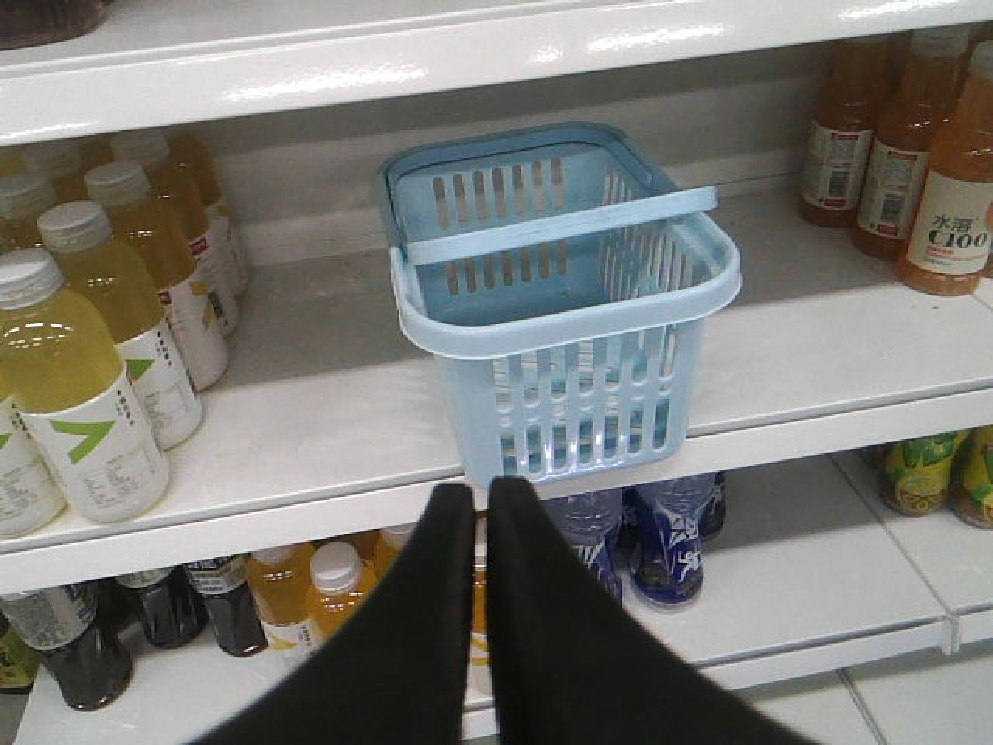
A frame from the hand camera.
To be at the handle, must the basket @ [560, 275] go farther from the camera or closer to it? Answer: Closer
If the gripper fingers can only open to 30 cm, is the basket @ [560, 275] narrow enough to fit between them? Answer: Yes
